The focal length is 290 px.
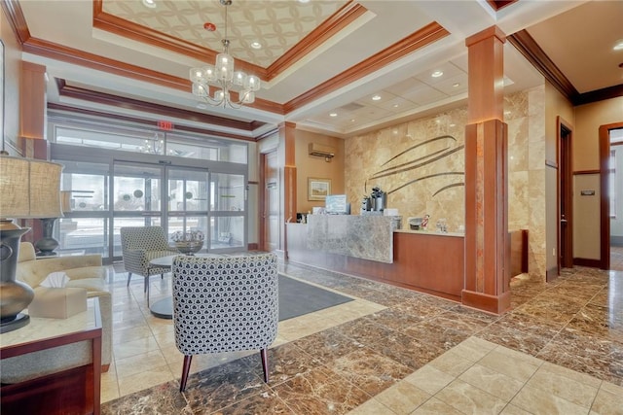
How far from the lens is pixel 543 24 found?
11.5 ft

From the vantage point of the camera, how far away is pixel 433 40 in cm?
361

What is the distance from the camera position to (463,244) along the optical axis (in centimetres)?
364

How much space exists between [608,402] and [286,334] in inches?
90.5

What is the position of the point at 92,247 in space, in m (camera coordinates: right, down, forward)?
(-4.68, 0.85, 6.16)

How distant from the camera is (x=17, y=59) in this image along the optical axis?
353 cm

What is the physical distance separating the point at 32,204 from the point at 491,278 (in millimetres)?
3917

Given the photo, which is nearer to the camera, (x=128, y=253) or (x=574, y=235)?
(x=128, y=253)

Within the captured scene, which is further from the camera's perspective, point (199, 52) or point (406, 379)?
point (199, 52)

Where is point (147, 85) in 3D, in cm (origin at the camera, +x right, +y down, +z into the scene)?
(-270, -202, 475)

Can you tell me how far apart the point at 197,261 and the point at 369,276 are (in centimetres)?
363

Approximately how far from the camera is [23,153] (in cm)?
379

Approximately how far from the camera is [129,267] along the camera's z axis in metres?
4.05

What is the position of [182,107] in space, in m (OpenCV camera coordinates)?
(-2.87, -2.23, 6.41)

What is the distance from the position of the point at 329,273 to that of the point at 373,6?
4.11 m

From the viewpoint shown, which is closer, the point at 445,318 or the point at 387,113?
the point at 445,318

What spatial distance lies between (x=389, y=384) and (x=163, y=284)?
12.6ft

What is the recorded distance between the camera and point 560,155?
5.38 meters

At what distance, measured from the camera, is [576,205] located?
5.68 m

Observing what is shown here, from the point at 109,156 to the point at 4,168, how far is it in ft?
19.4

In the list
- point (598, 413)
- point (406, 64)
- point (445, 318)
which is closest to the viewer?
point (598, 413)

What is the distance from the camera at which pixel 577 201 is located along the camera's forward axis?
223 inches

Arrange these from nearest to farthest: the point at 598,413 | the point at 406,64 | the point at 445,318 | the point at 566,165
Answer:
the point at 598,413 → the point at 445,318 → the point at 406,64 → the point at 566,165
